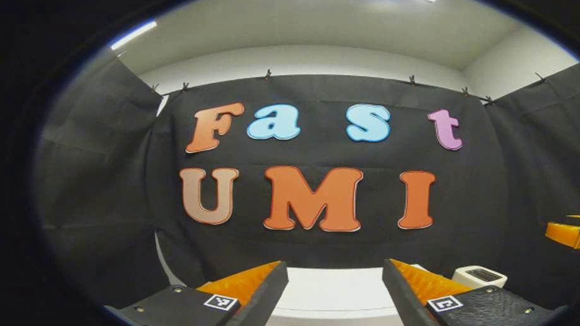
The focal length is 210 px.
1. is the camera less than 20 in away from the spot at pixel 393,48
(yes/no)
no
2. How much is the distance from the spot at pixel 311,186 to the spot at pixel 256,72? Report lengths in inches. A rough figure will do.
roughly 42 in
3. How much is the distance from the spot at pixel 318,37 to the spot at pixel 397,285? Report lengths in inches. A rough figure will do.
roughly 69 in
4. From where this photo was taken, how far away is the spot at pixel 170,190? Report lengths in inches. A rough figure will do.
roughly 38 in
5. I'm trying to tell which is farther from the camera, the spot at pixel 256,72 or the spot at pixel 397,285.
the spot at pixel 256,72
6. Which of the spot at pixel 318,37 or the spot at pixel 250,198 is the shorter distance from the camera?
the spot at pixel 250,198
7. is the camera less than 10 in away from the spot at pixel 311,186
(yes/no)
no
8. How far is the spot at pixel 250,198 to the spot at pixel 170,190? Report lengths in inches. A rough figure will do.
roughly 21 in
